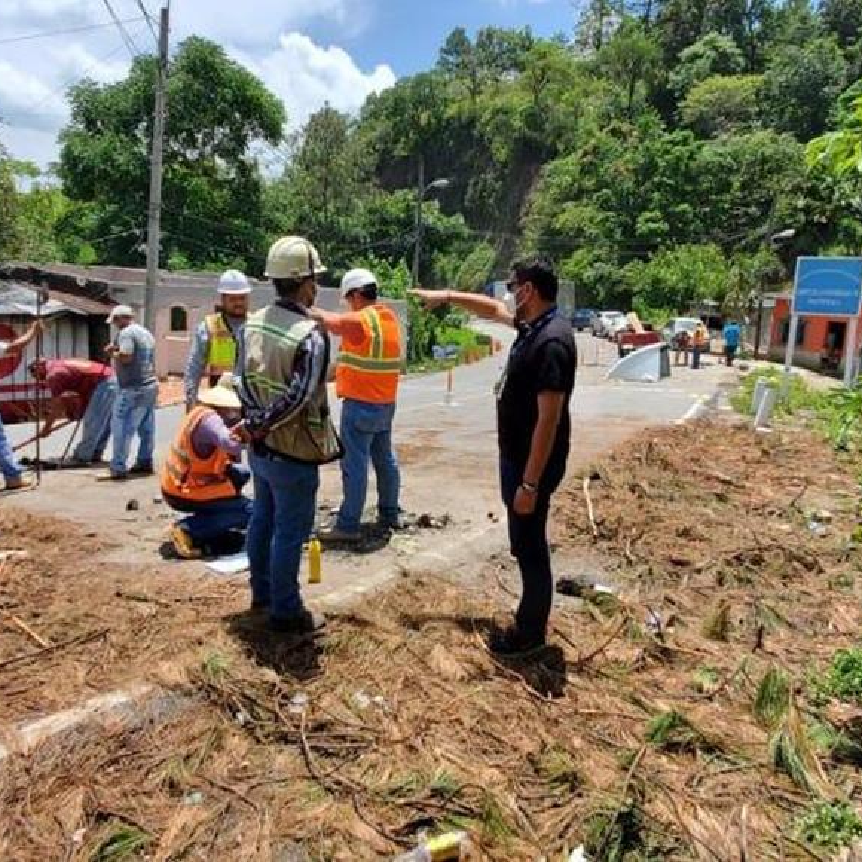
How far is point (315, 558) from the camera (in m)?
4.621
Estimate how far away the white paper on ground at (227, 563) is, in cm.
482.6
